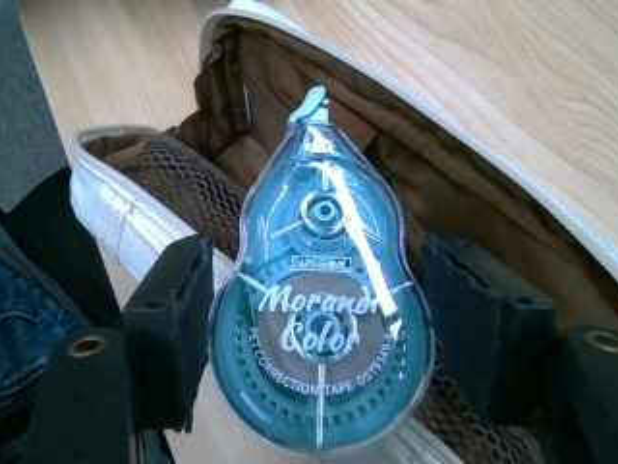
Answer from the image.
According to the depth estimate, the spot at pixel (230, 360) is 3.3 in from the camera.
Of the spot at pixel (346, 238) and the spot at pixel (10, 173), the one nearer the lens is the spot at pixel (346, 238).
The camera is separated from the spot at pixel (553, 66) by 10.1 in.
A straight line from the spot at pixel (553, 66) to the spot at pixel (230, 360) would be 10.5 in long.
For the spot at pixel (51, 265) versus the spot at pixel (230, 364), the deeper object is the spot at pixel (51, 265).
